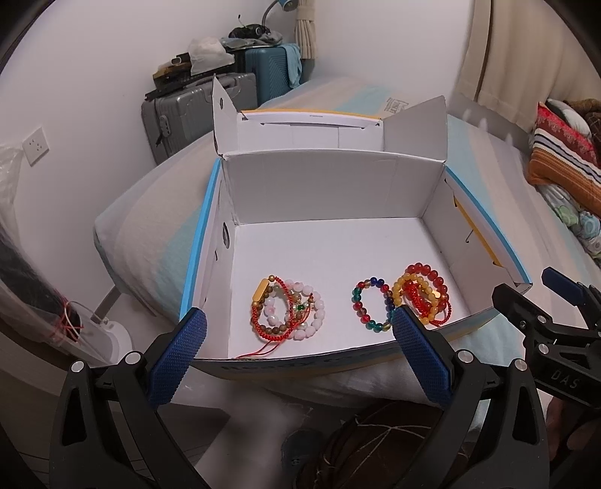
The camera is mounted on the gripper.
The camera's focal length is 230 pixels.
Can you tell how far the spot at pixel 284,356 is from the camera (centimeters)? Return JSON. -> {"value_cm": 22.7}
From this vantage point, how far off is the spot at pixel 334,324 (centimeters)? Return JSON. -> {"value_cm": 25.2}
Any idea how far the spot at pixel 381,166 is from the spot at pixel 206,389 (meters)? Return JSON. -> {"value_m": 0.839}
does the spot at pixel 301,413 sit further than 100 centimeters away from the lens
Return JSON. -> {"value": false}
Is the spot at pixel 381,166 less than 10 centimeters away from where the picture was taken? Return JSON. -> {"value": false}
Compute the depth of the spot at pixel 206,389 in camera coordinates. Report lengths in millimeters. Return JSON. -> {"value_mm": 659}
